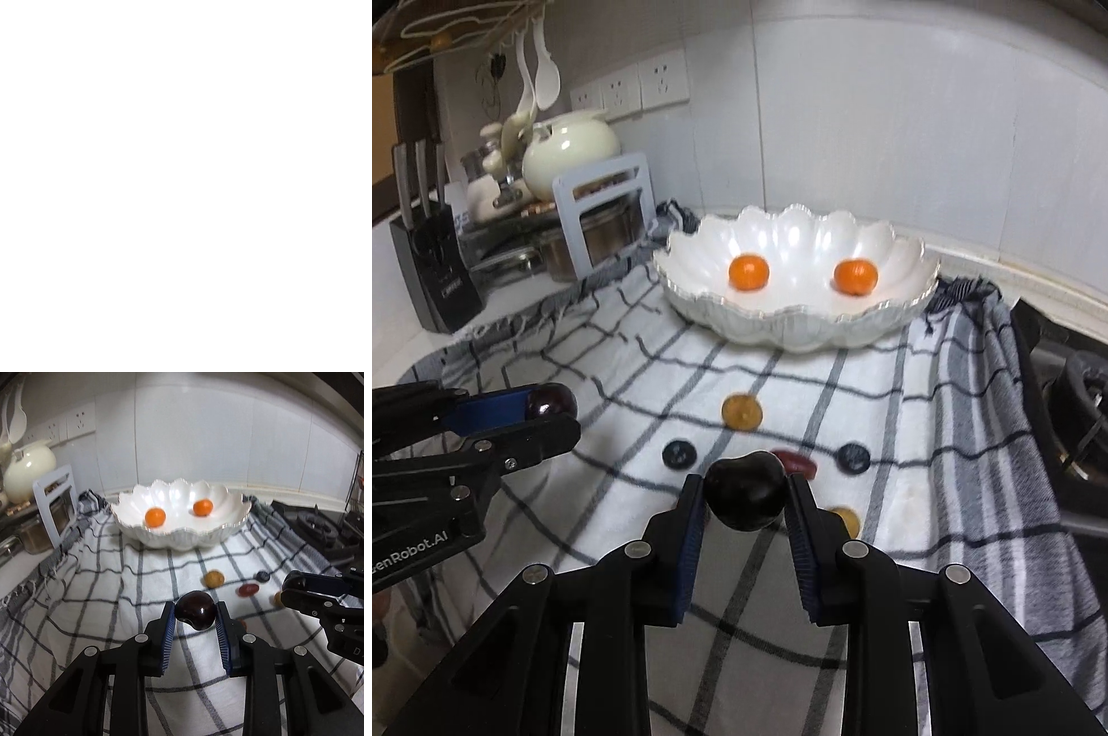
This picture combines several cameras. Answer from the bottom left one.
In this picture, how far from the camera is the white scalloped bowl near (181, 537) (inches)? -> Around 9.5 in.
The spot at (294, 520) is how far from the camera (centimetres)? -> Around 35.3 cm.
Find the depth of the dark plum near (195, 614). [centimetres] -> Around 10.8 cm.
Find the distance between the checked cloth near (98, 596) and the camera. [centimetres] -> Around 23.0 cm.
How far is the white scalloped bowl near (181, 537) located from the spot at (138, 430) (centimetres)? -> Around 34.2 cm.
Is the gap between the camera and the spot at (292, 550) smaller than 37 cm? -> Yes.
